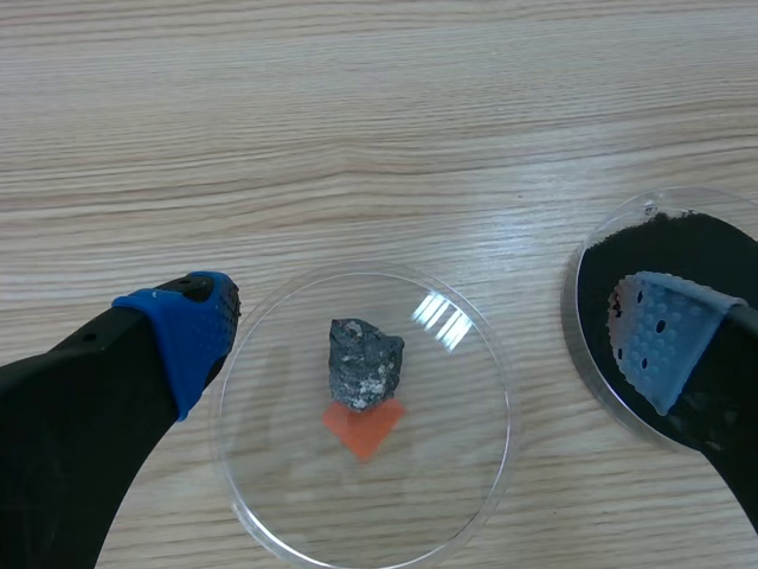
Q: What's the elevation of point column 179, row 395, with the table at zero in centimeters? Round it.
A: 6
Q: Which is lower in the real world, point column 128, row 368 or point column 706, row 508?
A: point column 706, row 508
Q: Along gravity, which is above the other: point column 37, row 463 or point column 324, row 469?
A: point column 37, row 463
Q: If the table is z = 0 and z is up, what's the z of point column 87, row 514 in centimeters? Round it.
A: 8
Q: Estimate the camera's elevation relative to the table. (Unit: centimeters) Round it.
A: 15
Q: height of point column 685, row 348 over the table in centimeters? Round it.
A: 7
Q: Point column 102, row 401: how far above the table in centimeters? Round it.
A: 8
